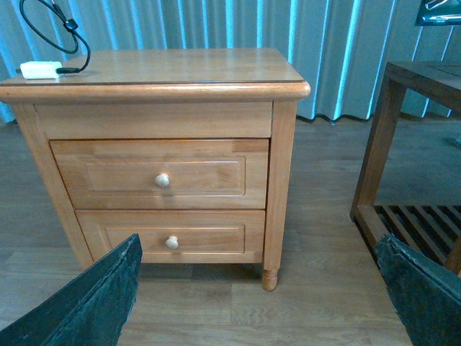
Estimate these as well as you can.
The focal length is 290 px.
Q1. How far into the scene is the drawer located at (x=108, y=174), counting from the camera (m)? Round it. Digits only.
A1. 0.51

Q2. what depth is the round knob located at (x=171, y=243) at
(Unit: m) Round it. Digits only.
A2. 0.57

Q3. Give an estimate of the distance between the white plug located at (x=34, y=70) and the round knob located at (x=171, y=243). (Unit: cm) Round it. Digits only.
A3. 38

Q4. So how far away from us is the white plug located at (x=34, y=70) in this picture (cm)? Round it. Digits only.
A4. 44

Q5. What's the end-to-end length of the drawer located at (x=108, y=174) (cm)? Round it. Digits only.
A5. 37

